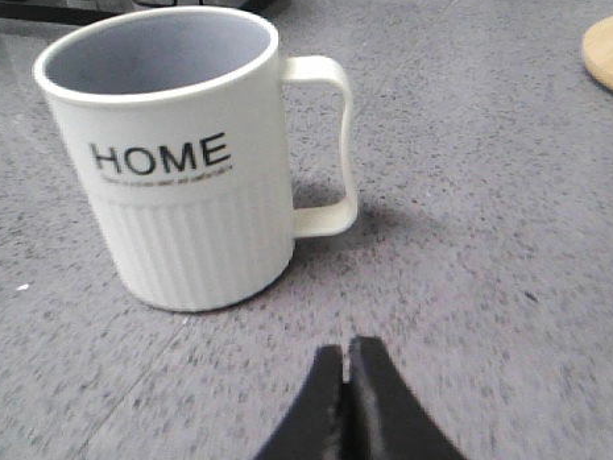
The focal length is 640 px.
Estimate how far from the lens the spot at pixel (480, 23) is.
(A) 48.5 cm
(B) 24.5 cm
(A)
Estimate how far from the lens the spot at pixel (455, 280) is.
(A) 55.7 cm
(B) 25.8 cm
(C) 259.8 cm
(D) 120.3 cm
(B)
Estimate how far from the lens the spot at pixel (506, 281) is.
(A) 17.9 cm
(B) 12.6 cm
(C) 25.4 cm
(C)
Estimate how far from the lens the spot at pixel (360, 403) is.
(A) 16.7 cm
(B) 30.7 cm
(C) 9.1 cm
(C)
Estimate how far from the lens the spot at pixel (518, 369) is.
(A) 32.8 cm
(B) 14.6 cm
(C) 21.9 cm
(C)
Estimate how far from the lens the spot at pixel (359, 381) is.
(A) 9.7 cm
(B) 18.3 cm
(A)
